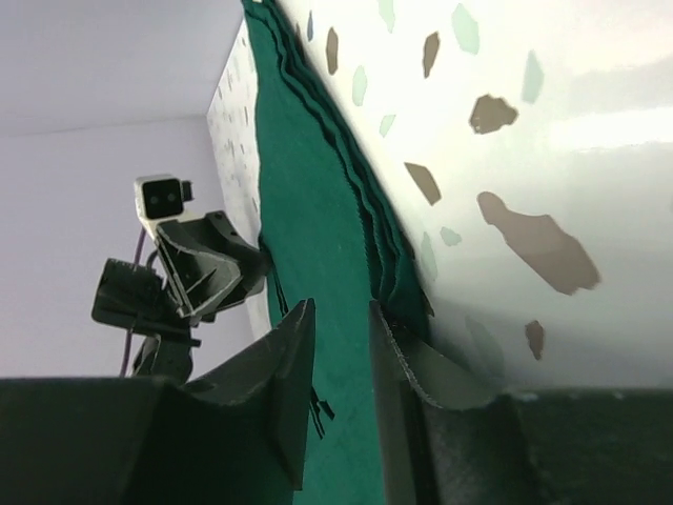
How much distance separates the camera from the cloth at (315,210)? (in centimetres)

19.7 cm

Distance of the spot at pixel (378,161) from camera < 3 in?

no

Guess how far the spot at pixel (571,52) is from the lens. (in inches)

2.5 in

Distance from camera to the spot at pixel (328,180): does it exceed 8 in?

no

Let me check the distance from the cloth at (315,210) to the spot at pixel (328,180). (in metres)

0.030 m

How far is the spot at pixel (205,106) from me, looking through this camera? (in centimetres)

65.4 cm

